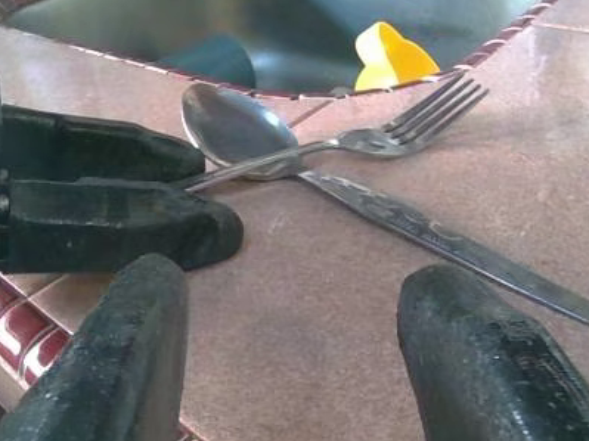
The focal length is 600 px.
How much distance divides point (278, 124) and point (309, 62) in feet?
1.449

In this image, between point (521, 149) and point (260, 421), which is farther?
point (521, 149)

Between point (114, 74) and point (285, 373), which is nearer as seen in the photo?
point (285, 373)

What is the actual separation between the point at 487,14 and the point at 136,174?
41.6 centimetres

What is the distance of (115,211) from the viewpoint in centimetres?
16.0

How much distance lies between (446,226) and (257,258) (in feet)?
0.196

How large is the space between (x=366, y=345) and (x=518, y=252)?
0.057m

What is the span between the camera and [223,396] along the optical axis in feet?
0.466

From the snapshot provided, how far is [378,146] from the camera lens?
23.1 cm

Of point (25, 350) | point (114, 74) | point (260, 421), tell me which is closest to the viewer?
point (260, 421)

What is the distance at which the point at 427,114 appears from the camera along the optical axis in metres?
0.251

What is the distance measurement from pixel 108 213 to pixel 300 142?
0.339ft

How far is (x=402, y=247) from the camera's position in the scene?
18.2 cm

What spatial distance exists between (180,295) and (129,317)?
0.065 ft

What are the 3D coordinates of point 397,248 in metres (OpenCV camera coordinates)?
(0.031, 0.009, 0.182)

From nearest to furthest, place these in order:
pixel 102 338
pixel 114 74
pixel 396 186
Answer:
pixel 102 338
pixel 396 186
pixel 114 74

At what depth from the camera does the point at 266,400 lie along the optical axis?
140mm

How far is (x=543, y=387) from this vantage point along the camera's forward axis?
6.4 cm

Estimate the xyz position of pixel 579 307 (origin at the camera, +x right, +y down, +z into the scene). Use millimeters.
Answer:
(73, 22, 157)

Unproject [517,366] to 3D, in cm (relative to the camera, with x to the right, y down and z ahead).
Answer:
(2.5, 1.6, 6.7)

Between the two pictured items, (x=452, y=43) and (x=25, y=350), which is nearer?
(x=25, y=350)

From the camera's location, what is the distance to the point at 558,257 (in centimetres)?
17.3

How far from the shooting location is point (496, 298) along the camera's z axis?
0.279ft
